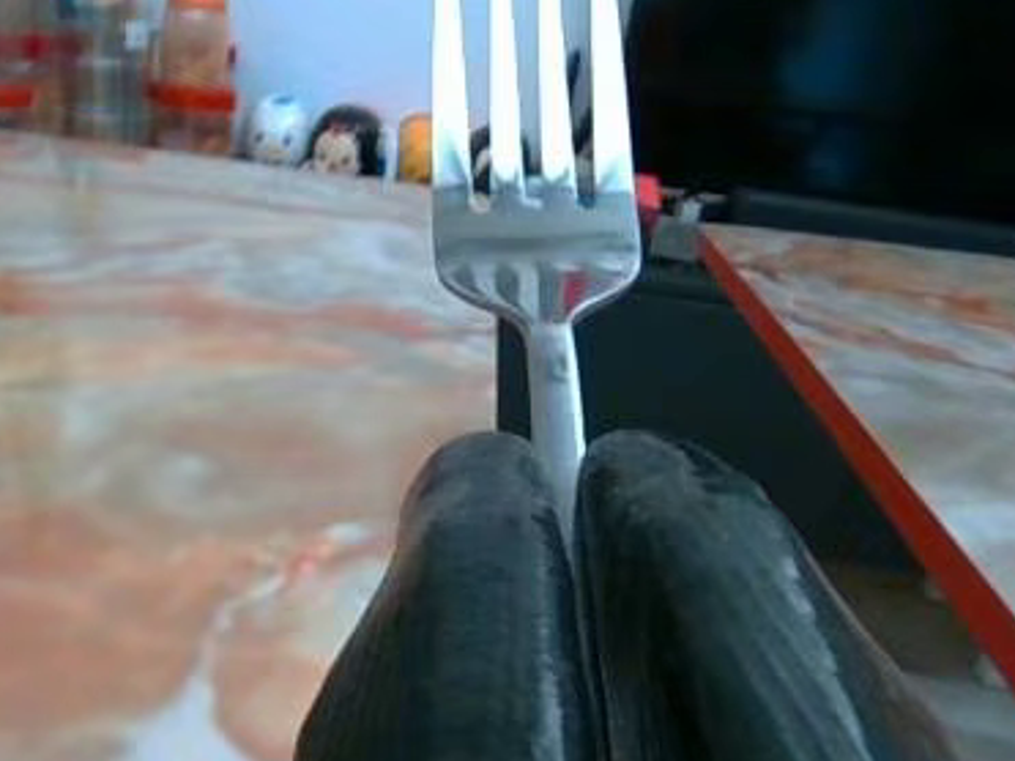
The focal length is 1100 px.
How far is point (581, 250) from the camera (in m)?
0.12
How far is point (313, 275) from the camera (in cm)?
58.5
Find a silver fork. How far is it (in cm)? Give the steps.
Position in the image: (537, 255)
Endpoints: (436, 244), (635, 226)
Span in pixels = √((635 − 436)² + (244 − 226)²) = 200 px
Physical span ≈ 2.3 cm
Distance from the camera = focal length × physical span ÷ span in pixels = 1100 × 2.3 ÷ 200 = 12.7 cm
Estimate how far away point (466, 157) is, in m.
0.13
